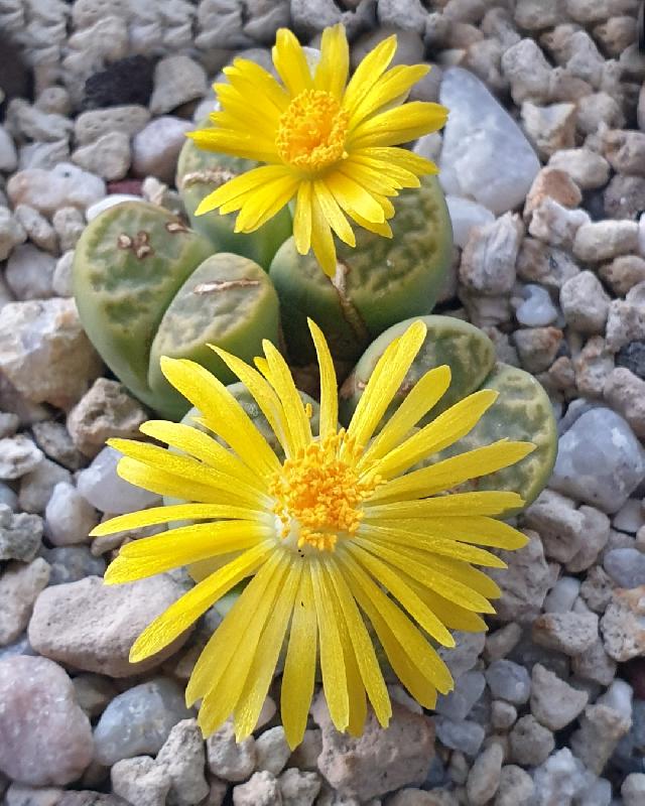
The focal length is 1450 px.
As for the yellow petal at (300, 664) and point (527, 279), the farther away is point (527, 279).
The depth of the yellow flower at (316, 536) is 0.111 m.
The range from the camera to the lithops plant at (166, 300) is 0.132 m.
